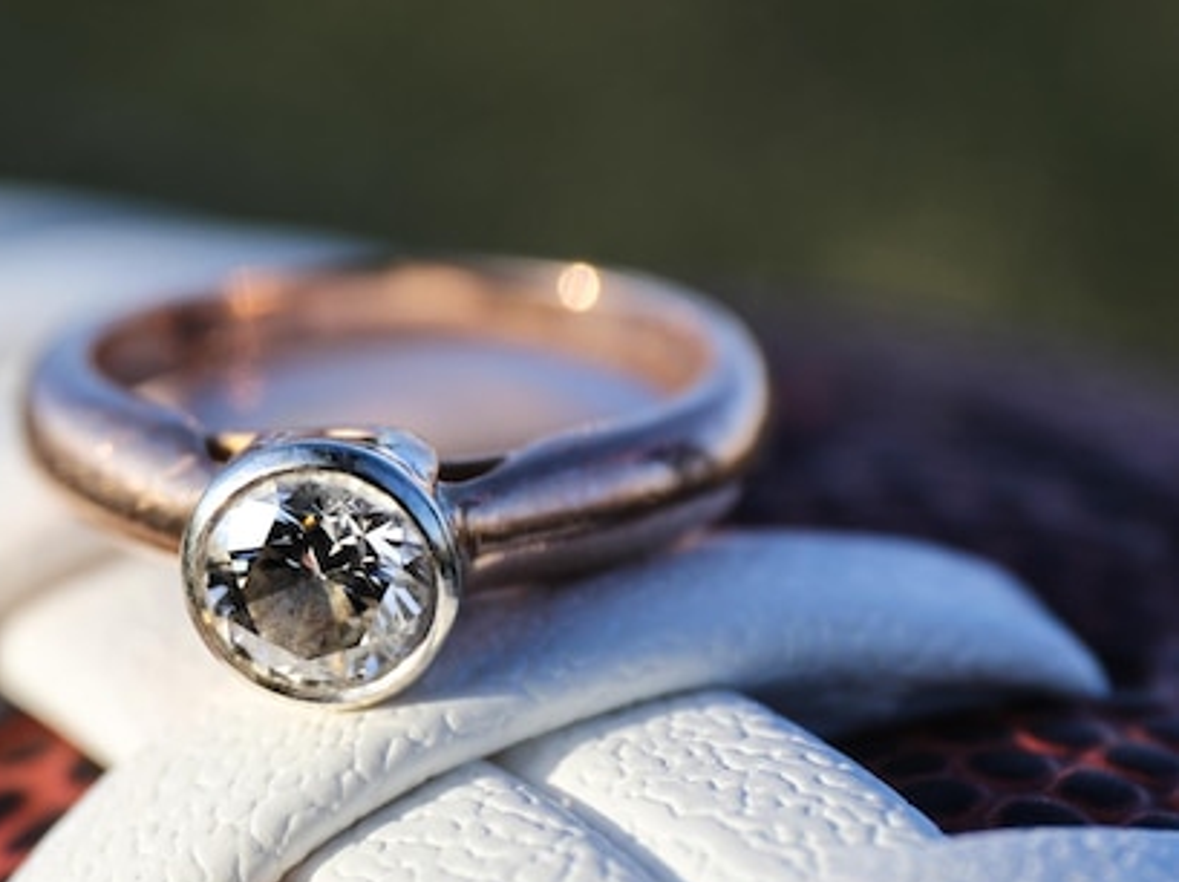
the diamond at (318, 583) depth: 88 millimeters
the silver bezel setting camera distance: 87 millimeters
